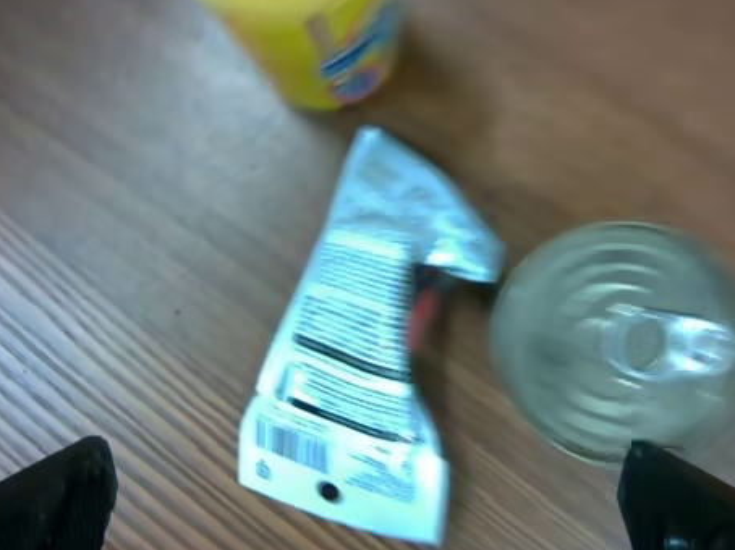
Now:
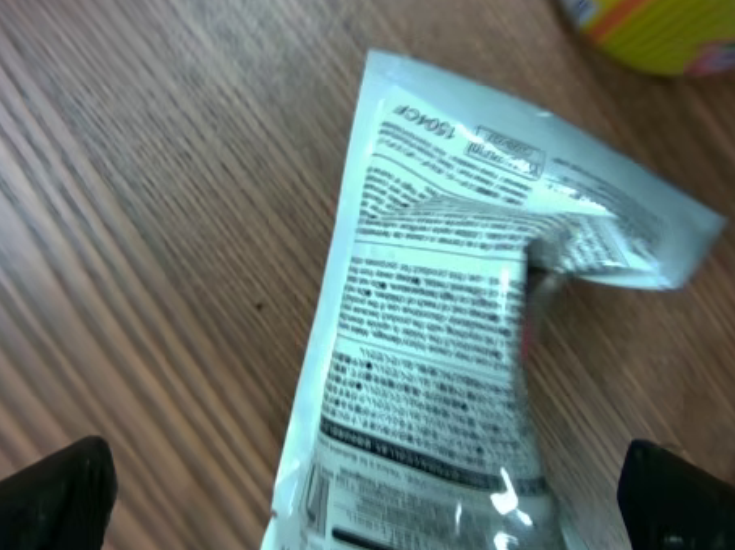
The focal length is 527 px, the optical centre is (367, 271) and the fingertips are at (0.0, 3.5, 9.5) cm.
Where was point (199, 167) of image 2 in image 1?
[125, 249]
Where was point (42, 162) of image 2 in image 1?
[44, 274]
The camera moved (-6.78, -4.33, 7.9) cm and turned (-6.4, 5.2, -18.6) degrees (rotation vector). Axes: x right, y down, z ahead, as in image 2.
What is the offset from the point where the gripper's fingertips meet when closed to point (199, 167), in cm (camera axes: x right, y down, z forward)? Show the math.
Match in image 1: (125, 249)
Lens distortion: small
With the camera's turn undone = (125, 249) rotated by (6.4, -5.2, 18.6) degrees = (91, 98)
Shift in x = 91 - 199 = -108 px
Pixels from centre = 91 - 367 = -276 px
Depth = (focal length * move right - pixels from centre * move ahead) / shift = (527 * (-6.78) - (-276) * 7.9) / (-108) = (-3573.06 - (-2180.4)) / (-108) = -1392.66 / (-108) = 12.9 cm
Right of the camera = (x - centre x) * depth / focal length = (199 - 367) * 12.9 / 527 = -4.1 cm
Down from the camera = (y - centre y) * depth / focal length = (167 - 271) * 12.9 / 527 = -2.5 cm
Offset = (right, down, depth) - fingertips = (-4.1, -2.5, 12.9) - (0.0, 3.5, 9.5) = (-4.1, -6.0, 3.4) cm
Is that point where the fingertips would close? no
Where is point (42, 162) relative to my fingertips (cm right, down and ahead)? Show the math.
Match in image 1: (44, 274)
Lens distortion: small
With the camera's turn undone = (44, 274) rotated by (6.4, -5.2, 18.6) degrees = (-4, 94)
Shift in y = 94 - 162 = -68 px
Pixels from centre = 94 - 271 = -177 px
Depth = (focal length * move down - pixels from centre * move ahead) / shift = (527 * (-4.33) - (-177) * 7.9) / (-68) = (-2281.91 - (-1398.3)) / (-68) = -883.61 / (-68) = 13.0 cm
Right of the camera = (x - centre x) * depth / focal length = (42 - 367) * 13.0 / 527 = -8.0 cm
Down from the camera = (y - centre y) * depth / focal length = (162 - 271) * 13.0 / 527 = -2.7 cm
Offset = (right, down, depth) - fingertips = (-8.0, -2.7, 13.0) - (0.0, 3.5, 9.5) = (-8.0, -6.2, 3.5) cm
Is that point where the fingertips would close? no
